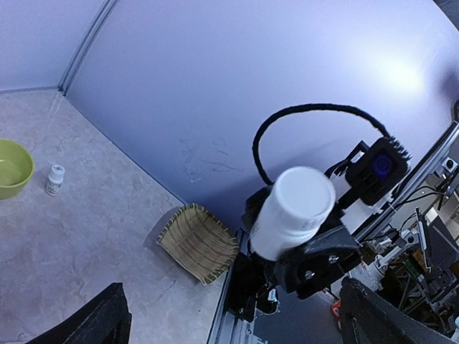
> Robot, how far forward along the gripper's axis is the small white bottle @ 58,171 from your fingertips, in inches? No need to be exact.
10
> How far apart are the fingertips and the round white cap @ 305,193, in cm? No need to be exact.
5
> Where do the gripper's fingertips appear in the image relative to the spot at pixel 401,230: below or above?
Below.
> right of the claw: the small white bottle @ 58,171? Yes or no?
No.
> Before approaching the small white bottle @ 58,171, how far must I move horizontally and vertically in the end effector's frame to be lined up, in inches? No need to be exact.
left: 11 / down: 3
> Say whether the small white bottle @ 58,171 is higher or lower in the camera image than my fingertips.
Higher.
